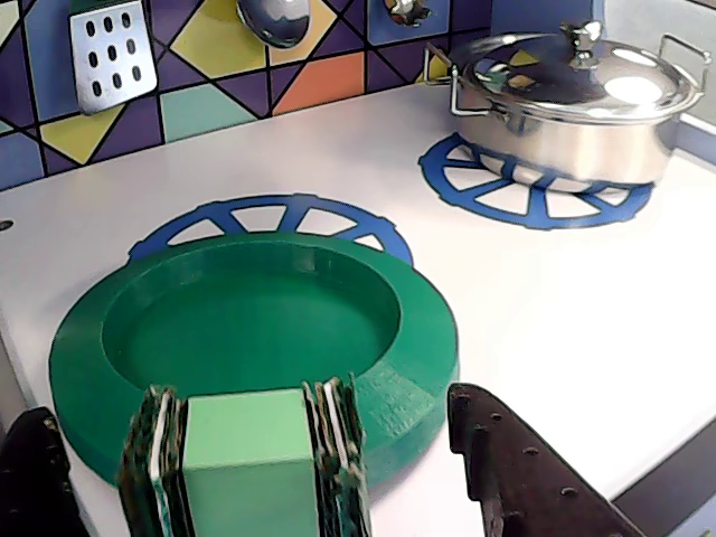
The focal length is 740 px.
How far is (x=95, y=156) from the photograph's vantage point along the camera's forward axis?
1.226 ft

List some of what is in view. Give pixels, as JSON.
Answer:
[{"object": "shiny steel pot", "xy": [571, 101]}, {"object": "lid", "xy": [258, 324]}, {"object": "blue burner ring", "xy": [270, 214]}]

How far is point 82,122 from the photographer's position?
36.1 cm

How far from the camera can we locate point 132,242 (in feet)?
1.004

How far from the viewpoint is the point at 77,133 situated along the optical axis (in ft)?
1.189
